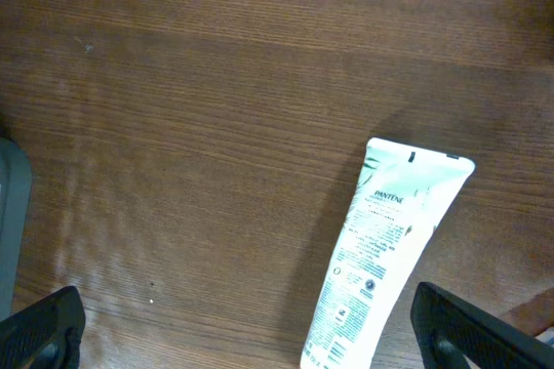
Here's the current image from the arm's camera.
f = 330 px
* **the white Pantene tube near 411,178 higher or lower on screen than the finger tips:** Higher.
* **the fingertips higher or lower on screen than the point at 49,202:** Lower.
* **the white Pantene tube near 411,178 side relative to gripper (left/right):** Right.
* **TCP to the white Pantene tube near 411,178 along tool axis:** 139 mm.
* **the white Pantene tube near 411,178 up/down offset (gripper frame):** Down 26 mm.
